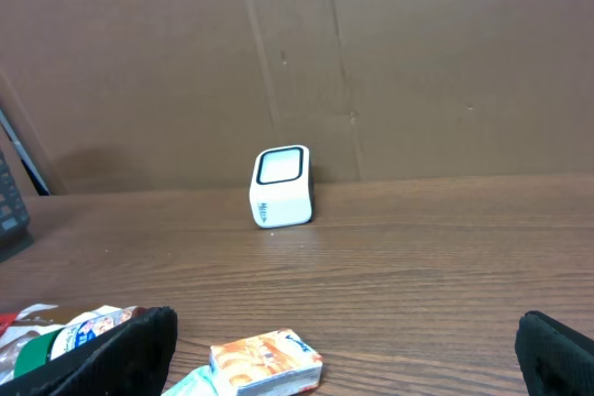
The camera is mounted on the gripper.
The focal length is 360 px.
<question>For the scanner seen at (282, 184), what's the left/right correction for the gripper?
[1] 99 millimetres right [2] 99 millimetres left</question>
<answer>2</answer>
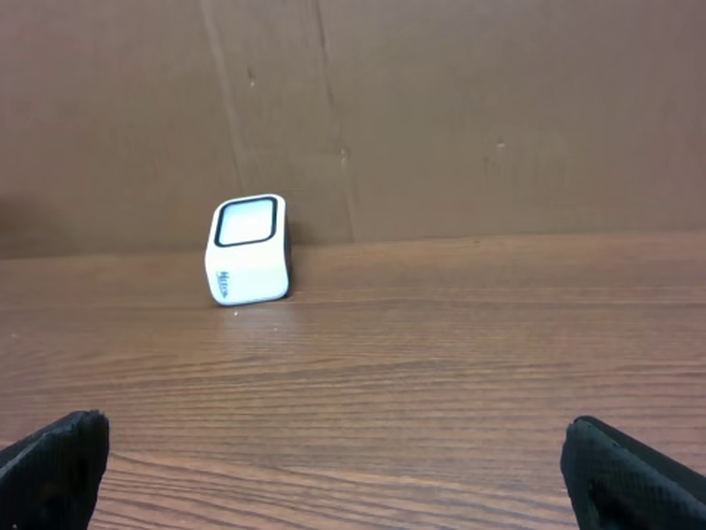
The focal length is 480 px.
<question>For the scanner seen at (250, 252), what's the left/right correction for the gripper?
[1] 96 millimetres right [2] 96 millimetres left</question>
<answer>2</answer>
